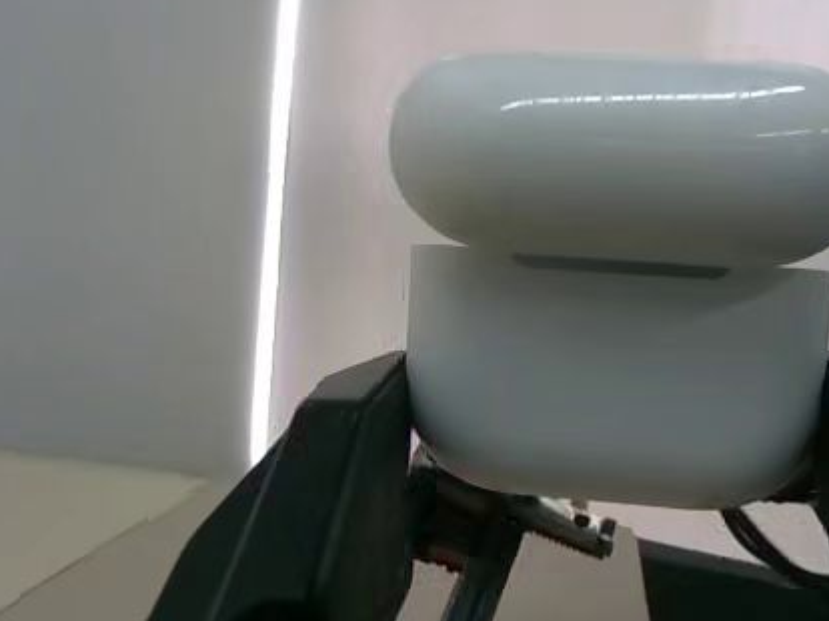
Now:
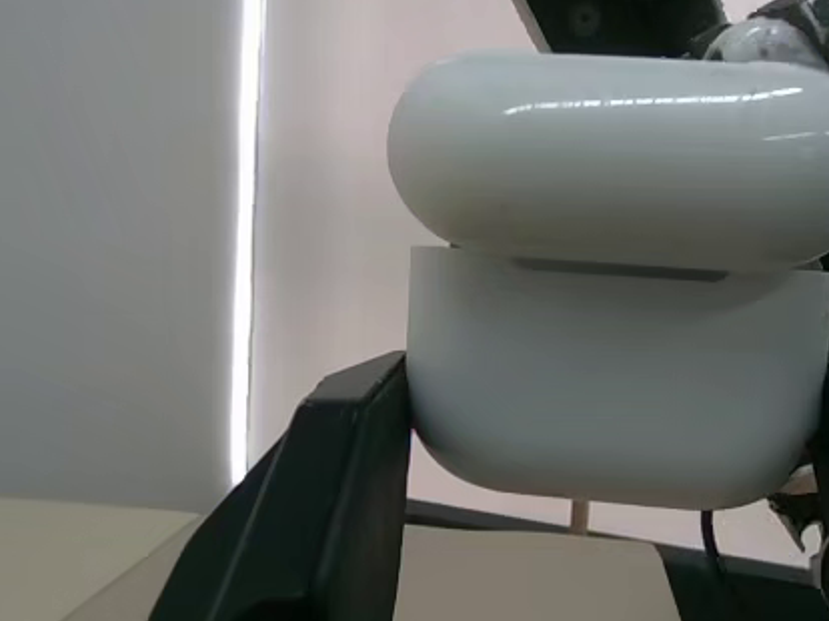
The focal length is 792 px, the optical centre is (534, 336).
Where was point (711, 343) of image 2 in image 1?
moved
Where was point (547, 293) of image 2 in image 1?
moved
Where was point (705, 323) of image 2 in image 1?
moved
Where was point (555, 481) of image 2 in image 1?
on the gripper
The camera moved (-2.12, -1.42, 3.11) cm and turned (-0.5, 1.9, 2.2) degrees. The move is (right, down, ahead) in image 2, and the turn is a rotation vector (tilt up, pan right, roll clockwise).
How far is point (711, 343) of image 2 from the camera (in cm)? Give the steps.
Same point in image 1: it moved, so can't triangulate
Depth ≈ 8.8 cm
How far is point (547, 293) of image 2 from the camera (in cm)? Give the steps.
Same point in image 1: it moved, so can't triangulate
Depth ≈ 8.9 cm
